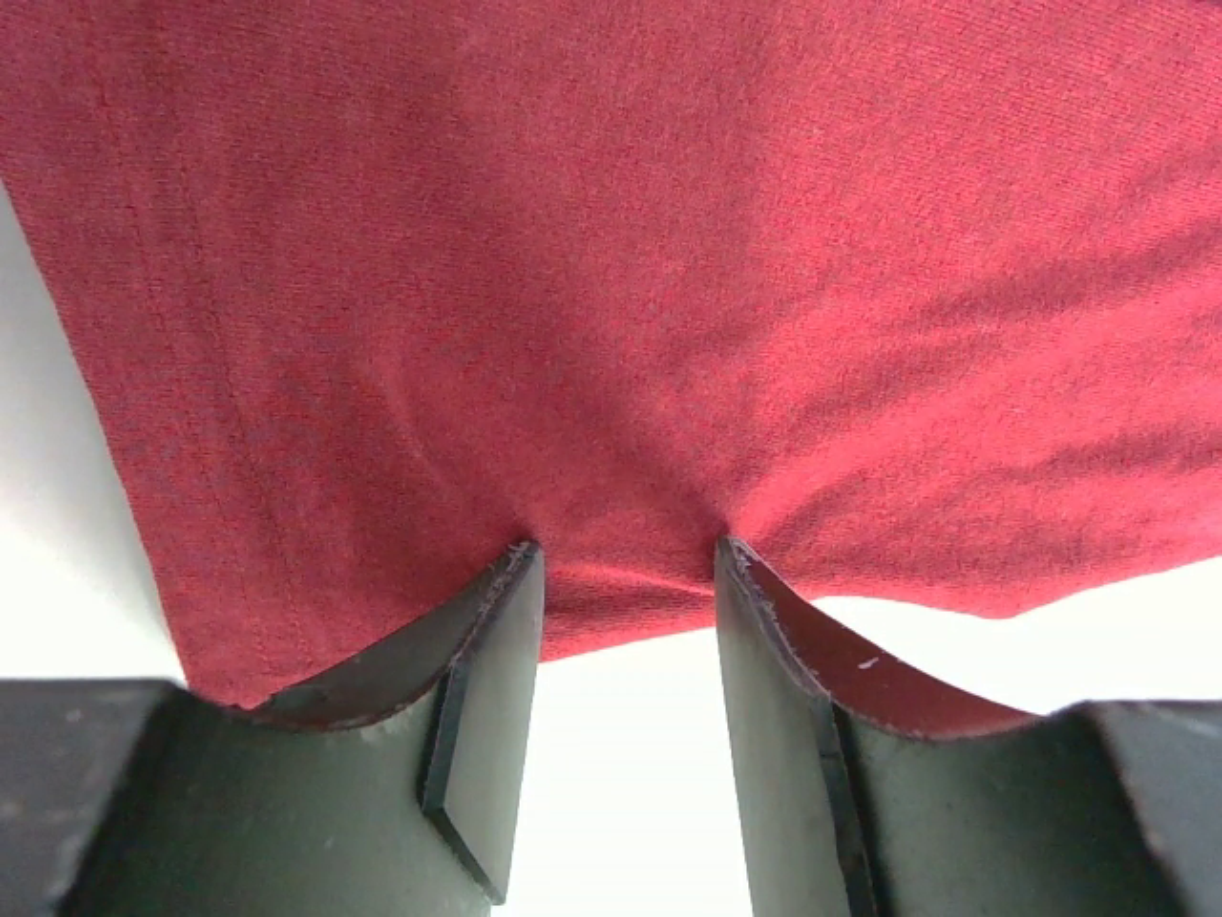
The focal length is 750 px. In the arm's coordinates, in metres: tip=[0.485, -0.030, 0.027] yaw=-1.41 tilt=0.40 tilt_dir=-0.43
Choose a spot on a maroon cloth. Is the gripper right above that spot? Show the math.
Maroon cloth: pixel (837, 281)
Where the gripper would land: (625, 555)
Error right in the image ~ 0.037 m
Error up in the image ~ 0.054 m
Image right, in the arm's axes = (cos(yaw), sin(yaw)) = (cos(-1.41), sin(-1.41)) = (0.160, -0.987)
Image up, in the arm's axes = (-sin(yaw), cos(yaw)) = (0.987, 0.160)
Move = error right * image right + error up * image up = 0.037 * (0.160, -0.987) + 0.054 * (0.987, 0.160) = (0.059, -0.028) m
New position = tip + move = (0.485, -0.030) + (0.059, -0.028) = (0.544, -0.058) m
Distance to move = sqrt(0.059**2 + (-0.028)**2) = 0.065 m
Lined up (within 0.02 m)? 0.065 >= 0.02, so no
